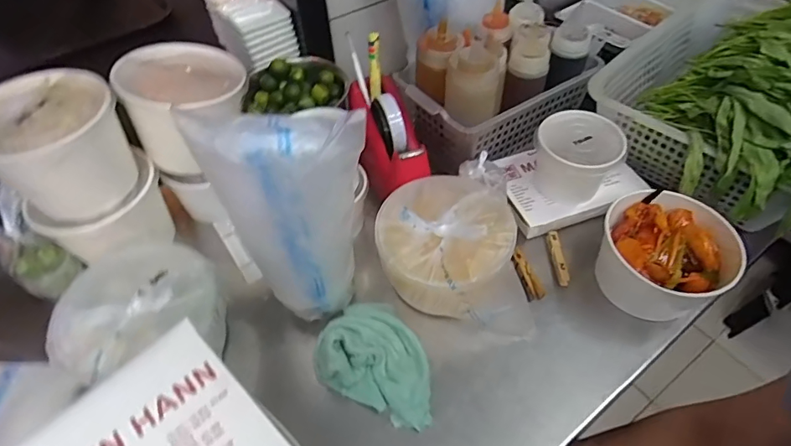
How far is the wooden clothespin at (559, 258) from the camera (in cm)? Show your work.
Edge pixels: (550, 231), (565, 287)
Real size ≈ 7.0 cm
Size in the image = √((565 − 550)² + (287 − 231)²) = 58 px
Focal length ≈ 470 px
Depth = focal length × real size / size in the image = 470 × 7.0 / 58 = 56.7 cm
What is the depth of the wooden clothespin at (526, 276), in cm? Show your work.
Edge pixels: (514, 249), (540, 299)
Real size ≈ 6.6 cm
Size in the image = √((540 − 514)² + (299 − 249)²) = 56 px
Depth = focal length × real size / size in the image = 470 × 6.6 / 56 = 55.4 cm
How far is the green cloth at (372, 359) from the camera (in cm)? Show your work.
Edge pixels: (392, 307), (392, 424)
Real size ≈ 12.0 cm
Size in the image = 424 − 307 = 117 px
Depth = focal length × real size / size in the image = 470 × 12.0 / 117 = 48.2 cm
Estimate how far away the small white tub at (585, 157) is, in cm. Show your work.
Edge pixels: (576, 109), (576, 205)
Real size ≈ 11.6 cm
Size in the image = 205 − 109 = 96 px
Depth = focal length × real size / size in the image = 470 × 11.6 / 96 = 56.8 cm
